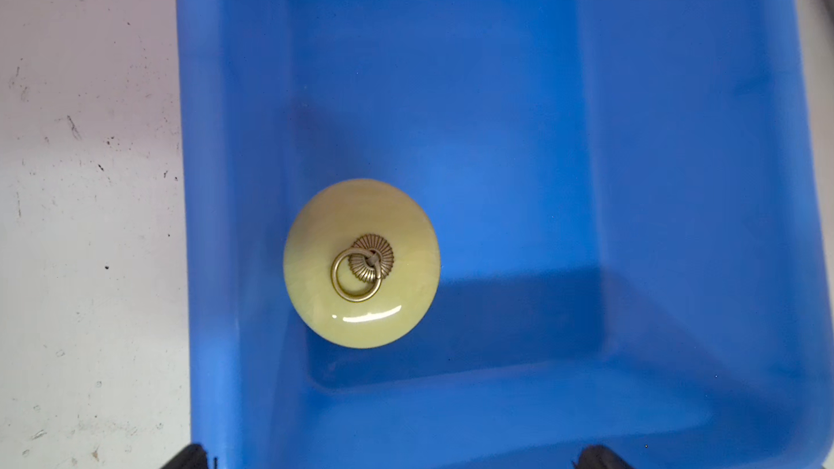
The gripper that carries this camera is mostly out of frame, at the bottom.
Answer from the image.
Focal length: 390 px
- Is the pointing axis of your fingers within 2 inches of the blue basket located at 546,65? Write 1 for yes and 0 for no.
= 0
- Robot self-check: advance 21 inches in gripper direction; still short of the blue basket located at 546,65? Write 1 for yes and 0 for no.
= 0
